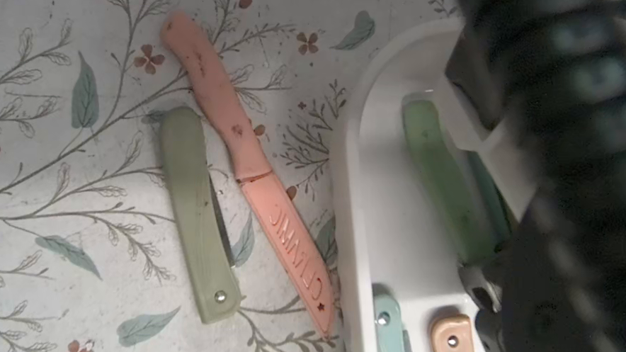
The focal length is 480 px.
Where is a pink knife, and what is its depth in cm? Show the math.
Location: (185, 38)
Edge pixels: (172, 13), (332, 315)
Apparent span = √((332 - 172)² + (315 - 13)²) = 342 px
Actual span ≈ 16.5 cm
Distance from the camera = focal length × actual span / apparent span = 480 × 16.5 / 342 = 23.2 cm
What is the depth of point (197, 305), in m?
0.233
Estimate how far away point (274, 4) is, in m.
0.256
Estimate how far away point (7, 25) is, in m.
0.235
